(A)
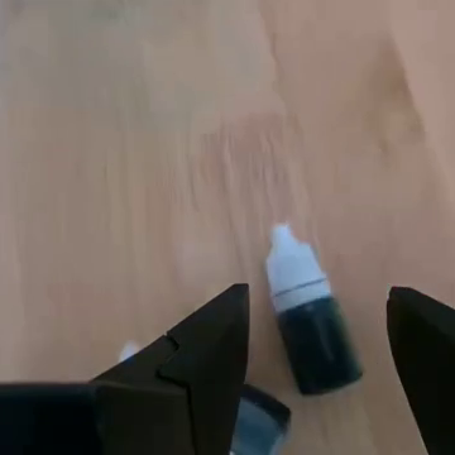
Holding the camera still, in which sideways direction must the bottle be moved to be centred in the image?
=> Left.
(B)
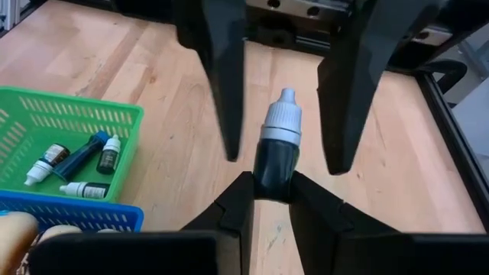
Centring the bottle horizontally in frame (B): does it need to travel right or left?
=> Right.
